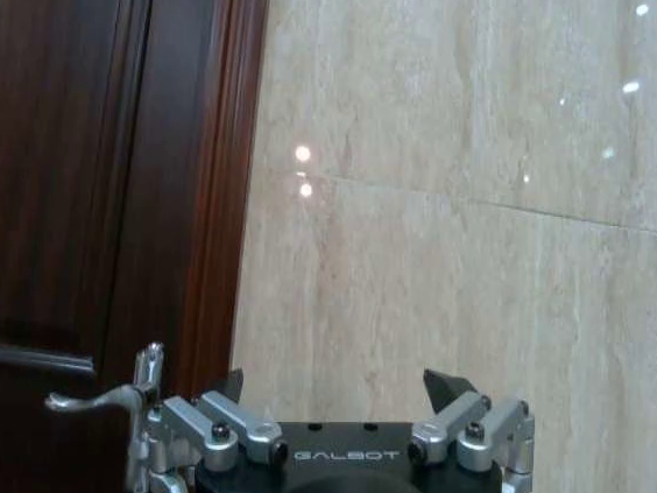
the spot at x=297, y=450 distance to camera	12.9 cm
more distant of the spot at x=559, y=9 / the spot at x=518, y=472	the spot at x=559, y=9
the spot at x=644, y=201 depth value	44.0 cm
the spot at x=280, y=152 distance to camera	42.2 cm
